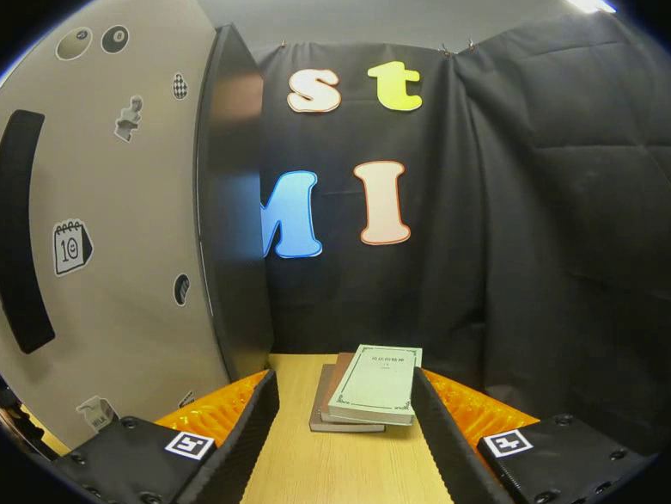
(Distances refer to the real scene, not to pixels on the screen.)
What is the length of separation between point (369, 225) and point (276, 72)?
0.739 m

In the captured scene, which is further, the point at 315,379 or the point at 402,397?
the point at 315,379

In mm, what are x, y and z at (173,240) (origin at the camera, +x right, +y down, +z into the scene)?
(-203, -18, 300)

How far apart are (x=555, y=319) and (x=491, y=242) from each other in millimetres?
308

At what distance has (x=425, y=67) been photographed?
74.2cm

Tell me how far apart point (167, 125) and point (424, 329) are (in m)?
0.863

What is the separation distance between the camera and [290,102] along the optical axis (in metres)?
0.791

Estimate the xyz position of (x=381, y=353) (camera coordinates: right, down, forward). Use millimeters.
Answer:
(108, 267, 593)

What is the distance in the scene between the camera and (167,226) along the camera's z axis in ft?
0.938

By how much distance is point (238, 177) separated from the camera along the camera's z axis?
20.16 inches

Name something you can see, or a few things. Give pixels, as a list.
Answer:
- long black handle (17, 228)
- table (333, 477)

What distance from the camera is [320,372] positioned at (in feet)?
2.227

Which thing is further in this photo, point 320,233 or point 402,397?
point 320,233

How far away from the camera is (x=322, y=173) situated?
79.8 centimetres

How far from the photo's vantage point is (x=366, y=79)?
77.2 centimetres

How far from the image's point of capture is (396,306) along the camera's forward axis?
2.650 ft

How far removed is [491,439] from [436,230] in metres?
0.772

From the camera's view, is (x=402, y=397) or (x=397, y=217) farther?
(x=397, y=217)
